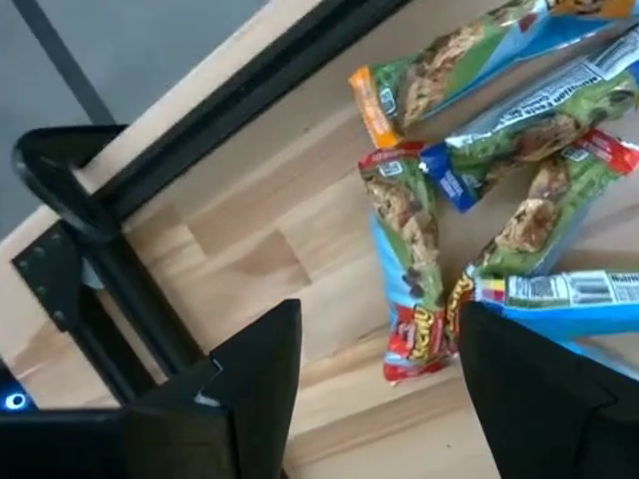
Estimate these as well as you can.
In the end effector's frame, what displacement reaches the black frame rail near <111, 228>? Left: 15.4 cm, then down: 2.7 cm, then forward: 15.8 cm.
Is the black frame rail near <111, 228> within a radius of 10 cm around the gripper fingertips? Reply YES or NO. NO.
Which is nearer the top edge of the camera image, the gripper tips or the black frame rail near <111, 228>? The black frame rail near <111, 228>.
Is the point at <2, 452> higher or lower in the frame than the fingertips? Lower.
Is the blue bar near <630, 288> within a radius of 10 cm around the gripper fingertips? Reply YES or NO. NO.
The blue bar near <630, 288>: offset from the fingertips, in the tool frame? Right: 11.5 cm, then down: 2.6 cm, then forward: 7.2 cm.
